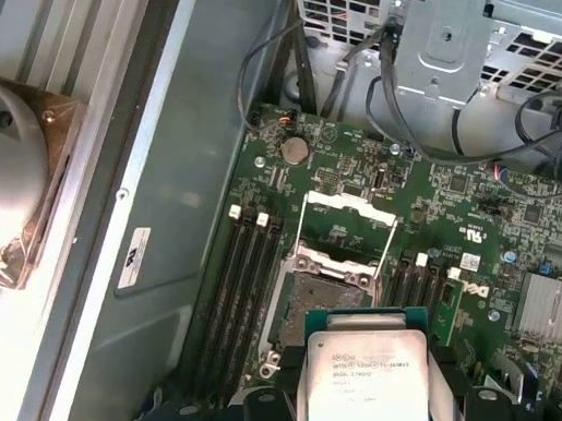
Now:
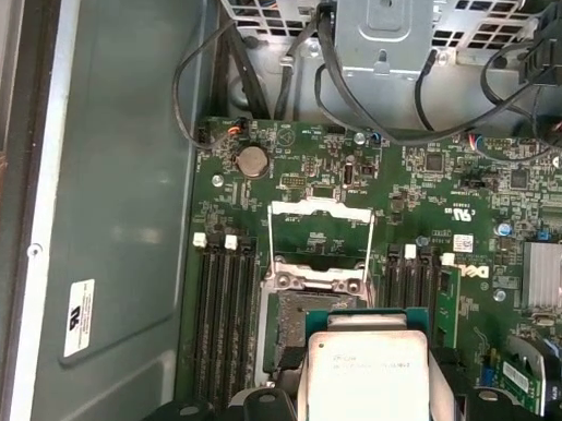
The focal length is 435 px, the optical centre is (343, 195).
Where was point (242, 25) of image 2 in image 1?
[309, 26]
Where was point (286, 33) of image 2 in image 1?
[347, 40]
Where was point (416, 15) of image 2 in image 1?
[471, 52]
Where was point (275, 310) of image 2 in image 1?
[289, 288]
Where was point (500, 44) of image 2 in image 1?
[539, 88]
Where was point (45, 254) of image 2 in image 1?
[130, 199]
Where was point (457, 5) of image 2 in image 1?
[508, 48]
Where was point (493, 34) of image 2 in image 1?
[535, 78]
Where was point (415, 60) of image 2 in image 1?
[463, 92]
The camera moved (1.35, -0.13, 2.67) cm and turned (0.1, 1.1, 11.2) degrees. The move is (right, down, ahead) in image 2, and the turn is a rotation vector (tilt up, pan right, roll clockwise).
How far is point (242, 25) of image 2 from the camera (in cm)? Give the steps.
Same point in image 1: (309, 26)
Lens distortion: small
Corrected for the turn = (309, 26) rotated by (-0.1, -1.1, -11.2) degrees = (268, 37)
Shift in x = 268 - 242 = 26 px
Pixels from centre = 268 - 343 = -75 px
Depth = (focal length * move right - pixels from centre * move ahead) / shift = (435 * 1.35 - (-75) * 2.67) / 26 = (587.25 - (-200.25)) / 26 = 787.5 / 26 = 30.3 cm
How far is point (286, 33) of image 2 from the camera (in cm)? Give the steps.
Same point in image 1: (347, 40)
Lens distortion: small
Corrected for the turn = (347, 40) rotated by (-0.1, -1.1, -11.2) degrees = (309, 44)
Shift in x = 309 - 286 = 23 px
Pixels from centre = 309 - 343 = -34 px
Depth = (focal length * move right - pixels from centre * move ahead) / shift = (435 * 1.35 - (-34) * 2.67) / 23 = (587.25 - (-90.78)) / 23 = 678.03 / 23 = 29.5 cm
